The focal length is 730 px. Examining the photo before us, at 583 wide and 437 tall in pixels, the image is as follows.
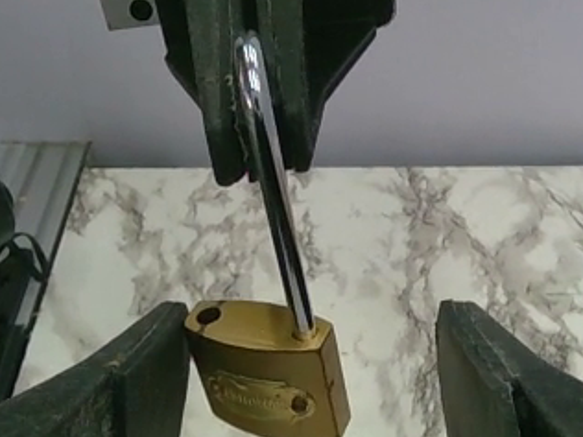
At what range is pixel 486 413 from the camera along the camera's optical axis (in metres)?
0.101

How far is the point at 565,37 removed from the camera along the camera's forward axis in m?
0.750

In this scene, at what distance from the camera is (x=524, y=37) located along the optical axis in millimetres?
749

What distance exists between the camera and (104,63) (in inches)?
29.80

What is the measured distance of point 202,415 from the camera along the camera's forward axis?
0.516 m

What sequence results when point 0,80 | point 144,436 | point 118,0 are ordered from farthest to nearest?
point 0,80, point 118,0, point 144,436

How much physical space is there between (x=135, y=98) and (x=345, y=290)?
322 mm

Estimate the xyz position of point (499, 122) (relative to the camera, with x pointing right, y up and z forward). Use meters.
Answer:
(0.235, 0.108, 0.806)

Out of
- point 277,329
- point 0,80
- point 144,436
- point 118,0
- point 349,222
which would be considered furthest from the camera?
point 0,80

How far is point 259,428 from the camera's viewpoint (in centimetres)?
14.4

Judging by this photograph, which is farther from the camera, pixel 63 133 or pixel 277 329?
pixel 63 133

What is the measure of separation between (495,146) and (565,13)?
6.50 inches

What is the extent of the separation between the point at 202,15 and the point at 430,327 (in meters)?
0.497

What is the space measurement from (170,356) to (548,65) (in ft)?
2.394

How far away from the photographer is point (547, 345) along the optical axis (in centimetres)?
57.5

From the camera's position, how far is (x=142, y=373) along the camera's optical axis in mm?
112

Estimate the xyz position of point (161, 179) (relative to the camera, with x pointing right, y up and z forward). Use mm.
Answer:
(-133, 40, 763)

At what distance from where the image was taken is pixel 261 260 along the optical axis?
65.8 cm

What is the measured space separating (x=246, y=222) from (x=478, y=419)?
1.977 feet

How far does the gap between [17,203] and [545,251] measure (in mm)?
507

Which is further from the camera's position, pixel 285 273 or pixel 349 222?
pixel 349 222

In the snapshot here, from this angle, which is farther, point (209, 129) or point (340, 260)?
point (340, 260)

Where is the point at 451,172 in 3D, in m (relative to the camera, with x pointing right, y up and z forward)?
(0.176, 0.050, 0.787)
